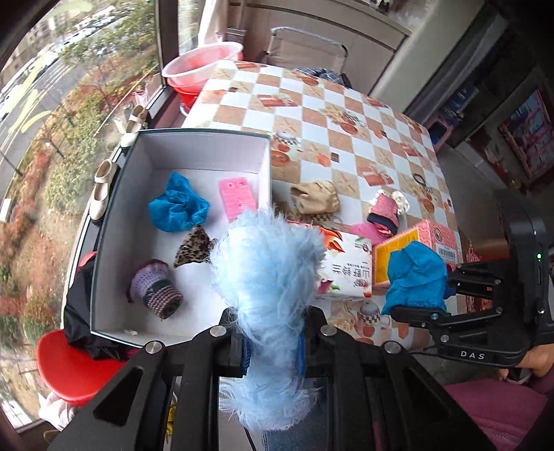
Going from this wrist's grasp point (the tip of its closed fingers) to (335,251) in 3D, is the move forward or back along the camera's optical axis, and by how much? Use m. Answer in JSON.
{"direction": "forward", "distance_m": 0.148}

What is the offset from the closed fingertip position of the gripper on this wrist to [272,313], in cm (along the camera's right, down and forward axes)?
(0.1, -0.6, -5.5)

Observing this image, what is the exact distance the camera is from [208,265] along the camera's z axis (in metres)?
0.296

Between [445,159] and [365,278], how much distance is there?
2.279 meters

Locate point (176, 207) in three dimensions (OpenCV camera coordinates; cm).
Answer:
(-13.0, -3.9, 26.9)

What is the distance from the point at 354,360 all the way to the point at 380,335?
0.326 m

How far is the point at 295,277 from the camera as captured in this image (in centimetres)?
8.0

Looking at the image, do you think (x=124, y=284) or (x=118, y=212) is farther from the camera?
(x=124, y=284)

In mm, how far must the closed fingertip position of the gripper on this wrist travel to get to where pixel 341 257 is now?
174

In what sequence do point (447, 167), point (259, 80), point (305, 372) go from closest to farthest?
1. point (305, 372)
2. point (259, 80)
3. point (447, 167)

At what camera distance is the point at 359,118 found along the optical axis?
1.648ft

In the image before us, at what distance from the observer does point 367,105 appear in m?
0.528

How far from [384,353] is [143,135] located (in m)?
0.357

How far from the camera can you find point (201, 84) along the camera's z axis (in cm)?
70.6

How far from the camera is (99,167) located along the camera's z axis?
569 mm

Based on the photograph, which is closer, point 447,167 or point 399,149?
point 399,149

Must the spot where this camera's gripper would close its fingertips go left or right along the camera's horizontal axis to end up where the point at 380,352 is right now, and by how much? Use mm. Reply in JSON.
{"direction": "right", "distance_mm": 42}

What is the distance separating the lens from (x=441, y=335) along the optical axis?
109 mm

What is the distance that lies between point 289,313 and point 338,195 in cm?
35.4

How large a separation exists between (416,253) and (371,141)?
0.446 meters

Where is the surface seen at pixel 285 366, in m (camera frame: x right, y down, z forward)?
(0.006, 0.056, 0.080)

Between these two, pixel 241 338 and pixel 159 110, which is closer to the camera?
pixel 241 338

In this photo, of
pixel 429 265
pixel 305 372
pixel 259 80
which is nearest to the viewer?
pixel 305 372

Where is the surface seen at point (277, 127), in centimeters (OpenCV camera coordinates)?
(1.3, -23.6, 42.0)

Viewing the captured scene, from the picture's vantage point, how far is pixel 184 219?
28.0 centimetres

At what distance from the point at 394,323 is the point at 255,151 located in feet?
1.270

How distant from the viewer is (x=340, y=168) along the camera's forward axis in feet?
1.368
